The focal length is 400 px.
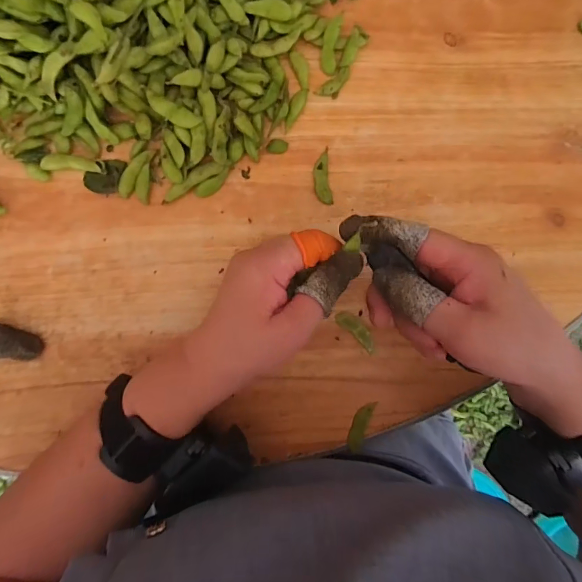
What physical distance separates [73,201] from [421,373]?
0.306 metres

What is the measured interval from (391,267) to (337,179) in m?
0.112

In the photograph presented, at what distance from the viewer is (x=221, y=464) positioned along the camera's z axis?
26.1 cm

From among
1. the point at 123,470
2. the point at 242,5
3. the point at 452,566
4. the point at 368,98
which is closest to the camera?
the point at 452,566

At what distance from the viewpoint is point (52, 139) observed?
11.80 inches

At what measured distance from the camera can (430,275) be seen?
251mm

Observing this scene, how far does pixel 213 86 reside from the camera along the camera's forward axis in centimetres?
29.4

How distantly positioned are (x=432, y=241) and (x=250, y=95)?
183 millimetres

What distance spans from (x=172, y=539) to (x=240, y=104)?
287 millimetres

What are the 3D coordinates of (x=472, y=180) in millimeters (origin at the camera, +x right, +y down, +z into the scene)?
(153, -93, 328)

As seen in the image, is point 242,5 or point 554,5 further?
point 554,5

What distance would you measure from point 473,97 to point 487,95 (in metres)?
0.012

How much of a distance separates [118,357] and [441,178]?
0.297 m

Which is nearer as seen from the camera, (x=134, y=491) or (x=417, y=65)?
(x=134, y=491)

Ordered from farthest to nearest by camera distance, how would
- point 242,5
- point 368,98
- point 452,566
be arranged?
point 368,98 → point 242,5 → point 452,566

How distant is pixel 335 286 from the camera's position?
24.4 centimetres

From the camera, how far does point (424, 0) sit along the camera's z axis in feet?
1.053

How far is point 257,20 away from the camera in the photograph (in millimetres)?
293

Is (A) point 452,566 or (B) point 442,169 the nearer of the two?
(A) point 452,566

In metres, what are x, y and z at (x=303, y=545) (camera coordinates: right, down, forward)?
(0.007, 0.135, 0.218)

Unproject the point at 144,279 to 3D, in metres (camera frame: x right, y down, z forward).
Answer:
(-0.114, -0.009, 0.310)

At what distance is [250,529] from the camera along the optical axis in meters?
0.225

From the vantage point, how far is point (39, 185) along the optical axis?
11.78 inches
